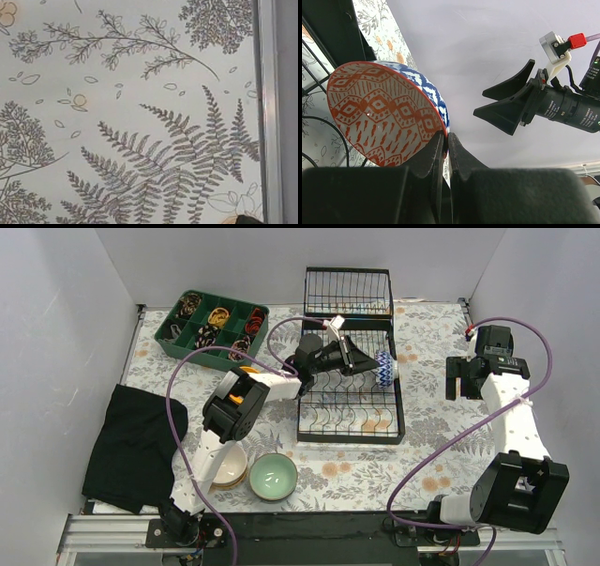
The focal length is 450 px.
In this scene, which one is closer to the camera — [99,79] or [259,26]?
[99,79]

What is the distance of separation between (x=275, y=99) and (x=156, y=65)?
92 millimetres

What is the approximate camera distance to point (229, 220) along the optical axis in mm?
329

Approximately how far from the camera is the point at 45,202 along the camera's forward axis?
0.283 metres

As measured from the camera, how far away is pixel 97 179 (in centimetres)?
29.1

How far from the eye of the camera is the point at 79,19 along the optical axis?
0.267m

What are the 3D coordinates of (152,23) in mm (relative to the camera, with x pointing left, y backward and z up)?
(-2, -280, 53)

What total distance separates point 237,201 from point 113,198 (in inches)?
3.70

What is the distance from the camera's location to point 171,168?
0.305 metres

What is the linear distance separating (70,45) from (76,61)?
1.0cm

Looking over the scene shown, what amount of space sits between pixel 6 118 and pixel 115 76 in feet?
0.233

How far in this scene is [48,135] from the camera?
0.903ft

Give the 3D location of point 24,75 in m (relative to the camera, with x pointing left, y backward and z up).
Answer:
(0.073, -0.263, 0.022)

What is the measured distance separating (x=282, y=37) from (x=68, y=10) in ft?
0.480

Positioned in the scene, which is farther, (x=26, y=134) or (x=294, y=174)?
(x=294, y=174)

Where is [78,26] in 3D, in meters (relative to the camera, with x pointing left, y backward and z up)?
(0.042, -0.267, 0.049)

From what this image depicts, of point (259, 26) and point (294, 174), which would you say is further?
point (294, 174)

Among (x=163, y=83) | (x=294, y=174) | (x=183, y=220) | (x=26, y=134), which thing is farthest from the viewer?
(x=294, y=174)

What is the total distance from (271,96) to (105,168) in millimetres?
124

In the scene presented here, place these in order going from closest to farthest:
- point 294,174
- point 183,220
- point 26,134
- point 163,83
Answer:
point 26,134
point 163,83
point 183,220
point 294,174

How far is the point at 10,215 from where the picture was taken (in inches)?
10.95

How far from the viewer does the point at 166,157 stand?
0.302 meters

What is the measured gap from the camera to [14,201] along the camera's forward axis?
0.909ft
